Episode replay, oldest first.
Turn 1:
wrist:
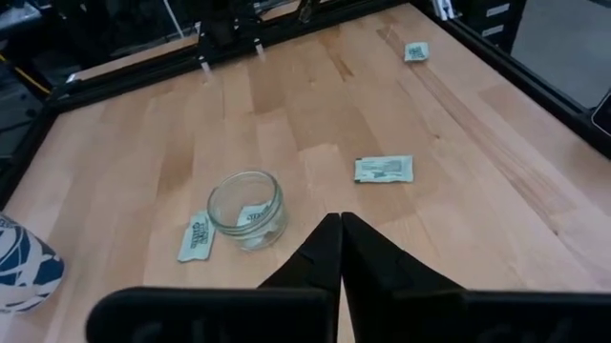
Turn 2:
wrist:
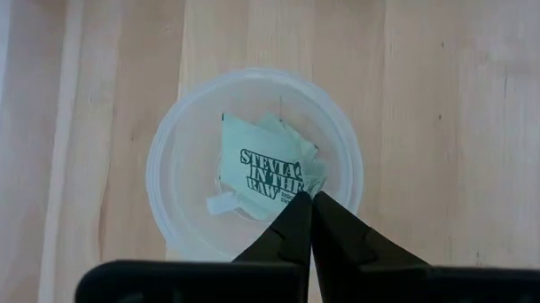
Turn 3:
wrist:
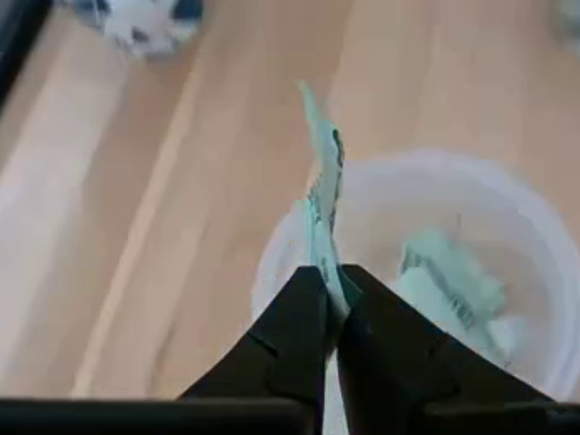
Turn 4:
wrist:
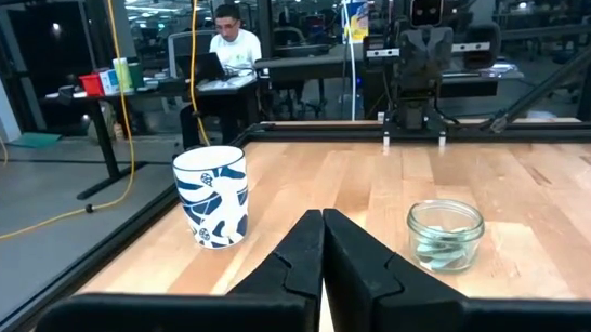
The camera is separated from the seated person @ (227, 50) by 253 cm.
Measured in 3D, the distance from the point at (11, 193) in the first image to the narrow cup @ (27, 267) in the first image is 25 cm.
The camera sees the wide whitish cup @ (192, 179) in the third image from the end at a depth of 19 cm.
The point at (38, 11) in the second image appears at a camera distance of 22 cm.
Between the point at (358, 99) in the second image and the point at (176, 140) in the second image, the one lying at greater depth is the point at (358, 99) in the second image.
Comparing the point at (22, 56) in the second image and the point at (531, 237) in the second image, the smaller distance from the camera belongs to the point at (531, 237) in the second image.
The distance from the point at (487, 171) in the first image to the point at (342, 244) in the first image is 29 cm.
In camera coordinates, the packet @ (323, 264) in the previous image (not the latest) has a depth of 10 cm.
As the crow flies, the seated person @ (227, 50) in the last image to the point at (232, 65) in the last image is 12 cm.
